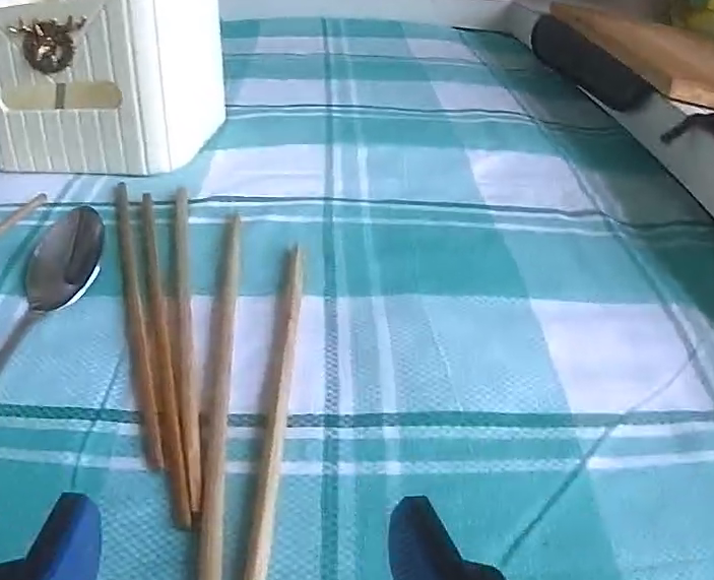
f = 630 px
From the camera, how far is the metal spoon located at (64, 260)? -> 28.1 centimetres
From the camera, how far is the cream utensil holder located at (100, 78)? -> 35.3 centimetres
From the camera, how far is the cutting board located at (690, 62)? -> 47.9 centimetres
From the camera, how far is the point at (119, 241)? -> 32.7 centimetres
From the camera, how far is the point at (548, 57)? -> 63.8 centimetres
